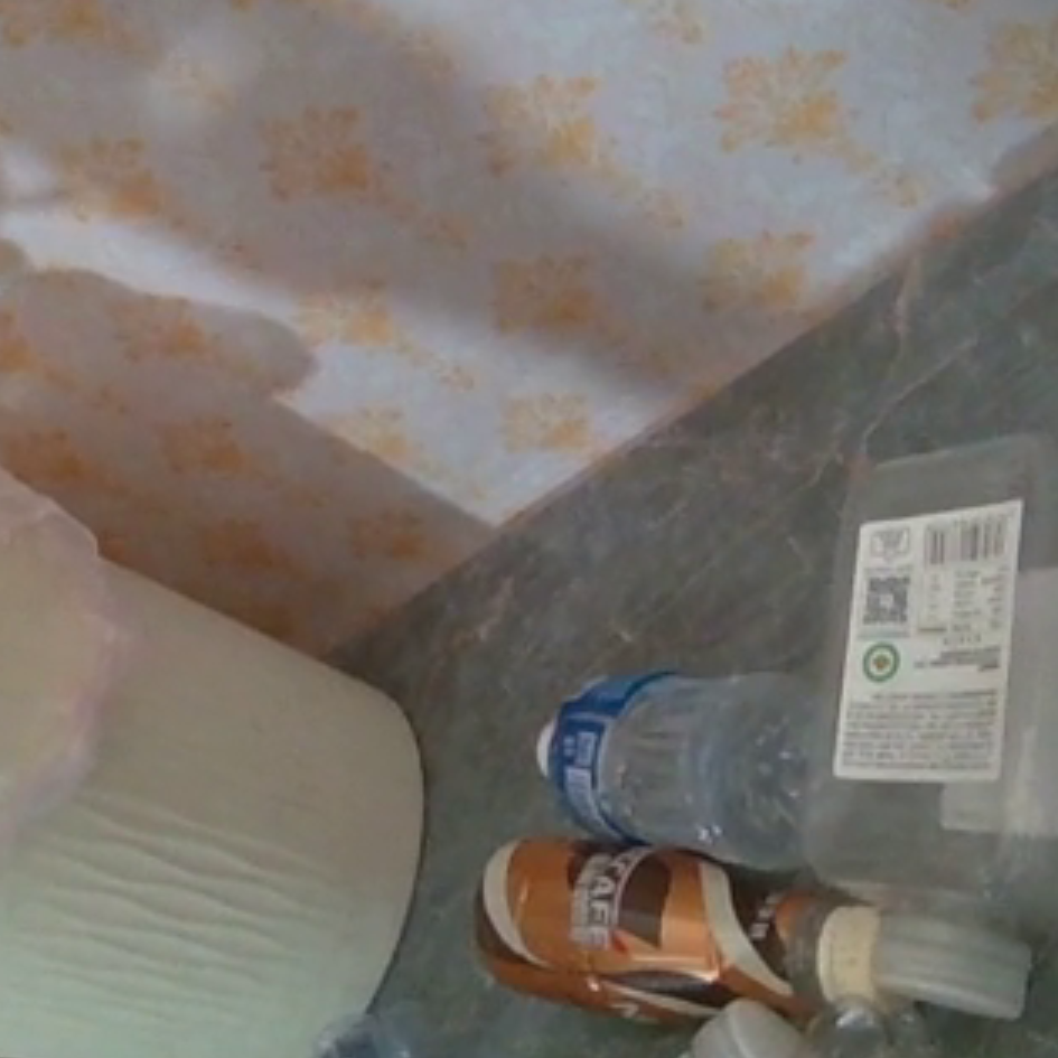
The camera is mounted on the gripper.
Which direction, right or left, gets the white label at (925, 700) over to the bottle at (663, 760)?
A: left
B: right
A
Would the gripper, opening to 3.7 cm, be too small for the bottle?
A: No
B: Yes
B
